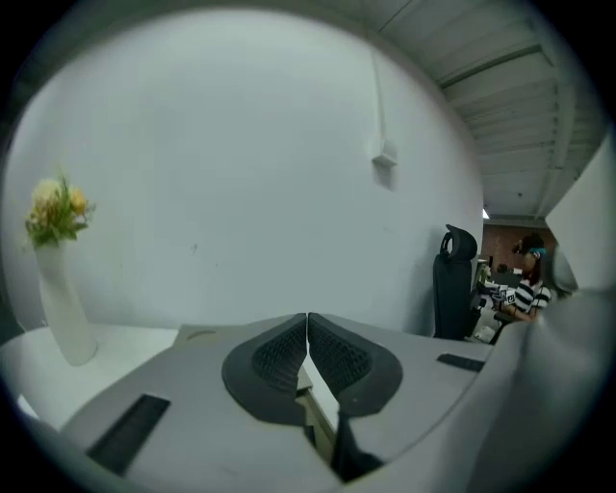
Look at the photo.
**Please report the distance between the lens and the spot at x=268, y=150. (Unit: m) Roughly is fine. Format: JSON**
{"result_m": 0.33}

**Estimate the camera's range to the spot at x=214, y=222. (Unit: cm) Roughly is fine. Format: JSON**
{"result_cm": 31}

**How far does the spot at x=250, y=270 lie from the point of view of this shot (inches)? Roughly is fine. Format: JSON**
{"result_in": 14}

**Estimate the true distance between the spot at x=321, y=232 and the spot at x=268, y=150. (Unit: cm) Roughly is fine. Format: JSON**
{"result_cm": 26}

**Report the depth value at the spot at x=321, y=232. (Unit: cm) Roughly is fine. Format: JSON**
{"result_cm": 40}

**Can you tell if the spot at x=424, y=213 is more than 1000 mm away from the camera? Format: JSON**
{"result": false}

